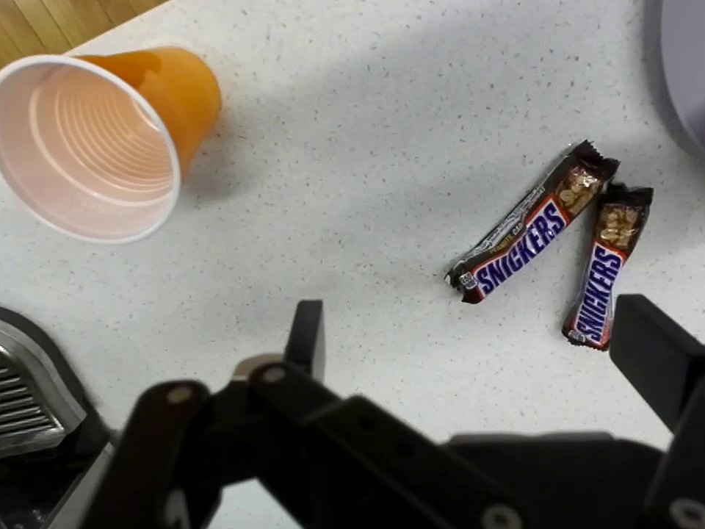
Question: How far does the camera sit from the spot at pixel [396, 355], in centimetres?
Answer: That's 45.2 cm.

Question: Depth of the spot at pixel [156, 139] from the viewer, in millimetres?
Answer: About 354 mm from the camera.

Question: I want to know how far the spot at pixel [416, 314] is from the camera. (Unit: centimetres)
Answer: Around 42.7 cm.

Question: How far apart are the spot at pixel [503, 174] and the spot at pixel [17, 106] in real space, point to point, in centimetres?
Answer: 27.9 cm or so.

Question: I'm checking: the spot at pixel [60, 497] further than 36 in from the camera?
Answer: No

